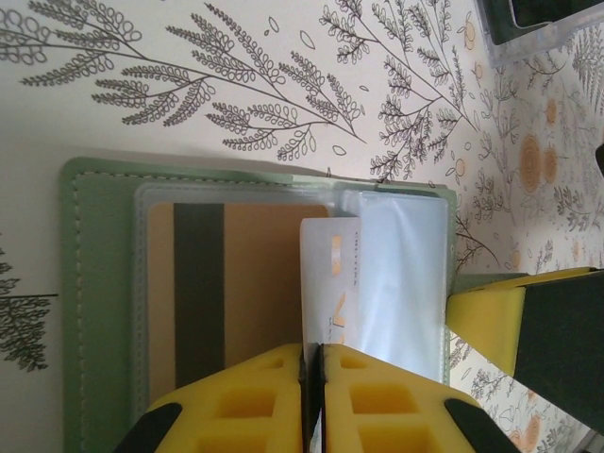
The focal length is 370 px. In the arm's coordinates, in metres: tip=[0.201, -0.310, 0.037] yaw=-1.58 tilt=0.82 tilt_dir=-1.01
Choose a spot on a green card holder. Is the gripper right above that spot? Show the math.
Green card holder: at (99, 188)
Going straight down, the gripper lands at: (267, 341)
Offset right in the picture ≈ -0.041 m
Offset up in the picture ≈ 0.045 m
Picture right, in the arm's axes = (cos(yaw), sin(yaw)) = (cos(-1.58), sin(-1.58)) = (-0.009, -1.000)
Picture up, in the arm's axes = (-sin(yaw), cos(yaw)) = (1.000, -0.009)
Move = offset right × picture right + offset up × picture up = -0.041 × (-0.009, -1.000) + 0.045 × (1.000, -0.009) = (0.045, 0.041) m
New position = tip + move = (0.201, -0.310) + (0.045, 0.041) = (0.246, -0.269) m
Length of the move = √(0.045² + 0.041²) = 0.061 m
Lined up (within 0.02 m)? 0.061 ≥ 0.02, so no
